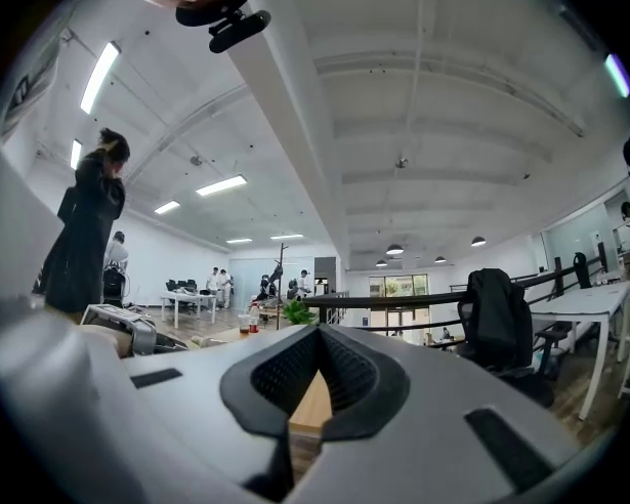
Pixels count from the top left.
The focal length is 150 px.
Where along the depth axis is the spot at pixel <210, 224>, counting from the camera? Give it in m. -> 5.81 metres.
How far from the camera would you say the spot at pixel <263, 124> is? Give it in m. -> 2.03 metres.
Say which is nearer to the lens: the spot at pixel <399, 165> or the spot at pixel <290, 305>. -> The spot at pixel <290, 305>.
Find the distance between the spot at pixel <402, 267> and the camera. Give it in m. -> 6.47 metres.
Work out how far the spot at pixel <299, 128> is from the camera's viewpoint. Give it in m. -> 0.88 metres.
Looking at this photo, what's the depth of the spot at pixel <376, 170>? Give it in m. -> 3.01 metres.
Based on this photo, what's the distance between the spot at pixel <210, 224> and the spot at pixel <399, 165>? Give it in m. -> 6.86 metres.
